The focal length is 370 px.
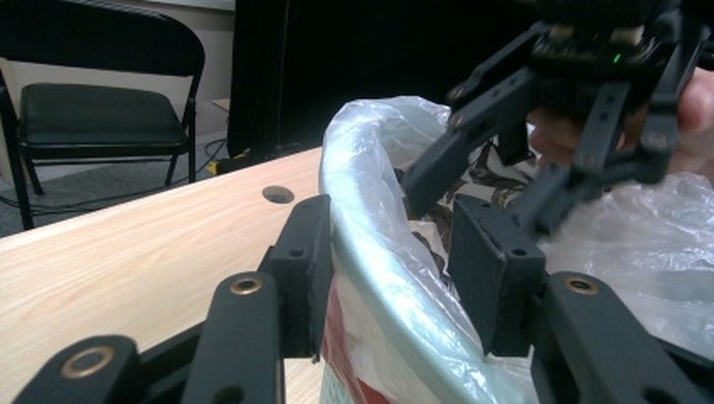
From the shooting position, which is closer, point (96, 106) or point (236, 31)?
point (96, 106)

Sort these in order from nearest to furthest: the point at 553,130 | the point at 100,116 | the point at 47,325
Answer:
the point at 553,130, the point at 47,325, the point at 100,116

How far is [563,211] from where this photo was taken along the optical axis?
133 mm

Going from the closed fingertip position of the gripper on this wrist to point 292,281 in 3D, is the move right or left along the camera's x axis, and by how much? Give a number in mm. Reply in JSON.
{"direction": "left", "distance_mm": 23}

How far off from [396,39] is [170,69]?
2.606ft

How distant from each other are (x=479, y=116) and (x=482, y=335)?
120mm

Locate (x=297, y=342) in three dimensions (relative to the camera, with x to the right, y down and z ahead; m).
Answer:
(-0.012, 0.029, 0.075)

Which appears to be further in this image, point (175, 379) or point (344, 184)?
point (344, 184)

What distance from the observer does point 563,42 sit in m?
0.17

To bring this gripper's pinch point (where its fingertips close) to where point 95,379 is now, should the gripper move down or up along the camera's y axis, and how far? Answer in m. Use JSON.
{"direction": "down", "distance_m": 0.017}

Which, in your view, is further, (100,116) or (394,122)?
(100,116)

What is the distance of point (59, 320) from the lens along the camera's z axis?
31.2cm

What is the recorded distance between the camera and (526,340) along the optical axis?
7.3 cm

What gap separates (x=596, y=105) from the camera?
0.15 meters

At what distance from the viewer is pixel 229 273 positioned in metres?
0.41

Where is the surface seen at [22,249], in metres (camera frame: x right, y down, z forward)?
(-0.331, 0.048, 0.359)

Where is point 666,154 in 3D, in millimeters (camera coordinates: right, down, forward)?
(111, -17, 129)

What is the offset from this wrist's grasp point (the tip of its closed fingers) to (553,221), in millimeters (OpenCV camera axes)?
(57, 0, 13)

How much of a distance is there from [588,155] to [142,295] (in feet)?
1.26

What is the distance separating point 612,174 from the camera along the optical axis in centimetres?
13.5

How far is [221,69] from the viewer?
1737mm

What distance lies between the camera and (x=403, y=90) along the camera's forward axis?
4.588ft

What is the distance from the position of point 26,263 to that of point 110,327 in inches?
4.62

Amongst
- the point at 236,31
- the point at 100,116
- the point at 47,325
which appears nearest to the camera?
the point at 47,325

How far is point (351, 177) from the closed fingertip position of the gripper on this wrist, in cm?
2.3

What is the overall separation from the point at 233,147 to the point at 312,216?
63.22 inches

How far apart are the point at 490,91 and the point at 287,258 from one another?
148 mm
